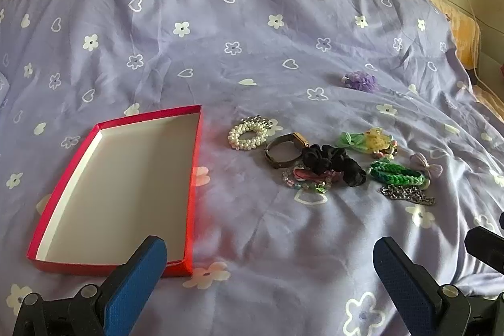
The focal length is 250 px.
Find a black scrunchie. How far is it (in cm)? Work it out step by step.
Position in the image: (327, 159)
Edges: (301, 151), (366, 174)
Span in the image = √((366 − 301)² + (174 − 151)²) = 69 px
Actual span ≈ 8.5 cm
Distance = focal length × actual span ÷ span in the image = 250 × 8.5 ÷ 69 = 30.8 cm
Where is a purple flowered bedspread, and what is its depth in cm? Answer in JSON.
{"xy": [285, 326], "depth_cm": 15.5}
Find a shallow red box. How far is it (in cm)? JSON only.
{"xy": [125, 187], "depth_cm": 28.6}
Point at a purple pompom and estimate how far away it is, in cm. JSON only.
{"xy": [360, 81], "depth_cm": 48.6}
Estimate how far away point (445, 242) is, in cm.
20.9
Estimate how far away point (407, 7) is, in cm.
57.4
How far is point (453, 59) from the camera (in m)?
0.632
